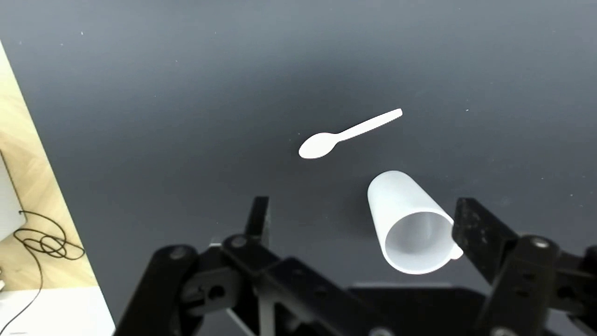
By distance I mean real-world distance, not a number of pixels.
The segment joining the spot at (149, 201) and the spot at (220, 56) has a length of 240mm.
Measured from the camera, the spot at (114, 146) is 476mm away.
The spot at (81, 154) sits 481mm from the camera.
